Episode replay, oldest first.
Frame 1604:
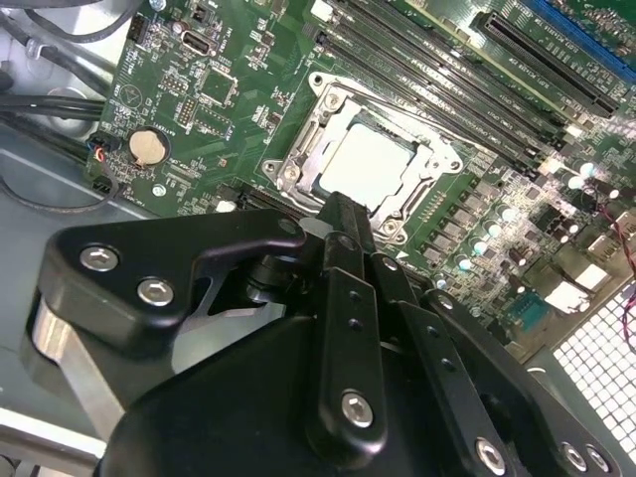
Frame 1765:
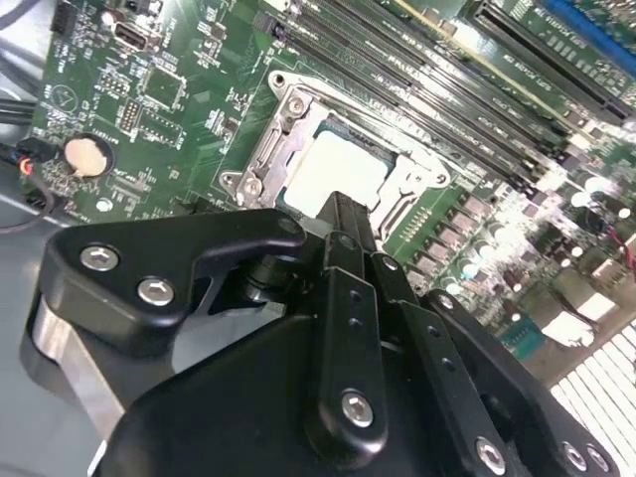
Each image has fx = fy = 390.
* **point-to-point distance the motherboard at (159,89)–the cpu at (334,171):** 9.2 cm
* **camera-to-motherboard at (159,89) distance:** 18.6 cm
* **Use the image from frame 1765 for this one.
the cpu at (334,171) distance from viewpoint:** 19.6 cm
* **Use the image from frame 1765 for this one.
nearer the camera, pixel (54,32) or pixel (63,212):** pixel (54,32)
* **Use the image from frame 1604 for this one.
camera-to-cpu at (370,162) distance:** 22.7 cm
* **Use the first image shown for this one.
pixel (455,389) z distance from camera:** 7.7 cm
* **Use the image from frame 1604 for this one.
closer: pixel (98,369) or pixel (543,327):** pixel (98,369)
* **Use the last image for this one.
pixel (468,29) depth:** 17.3 cm
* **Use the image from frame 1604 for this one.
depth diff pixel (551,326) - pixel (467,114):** 4.3 cm
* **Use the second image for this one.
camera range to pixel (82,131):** 19.6 cm
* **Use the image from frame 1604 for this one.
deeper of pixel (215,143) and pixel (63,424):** pixel (215,143)
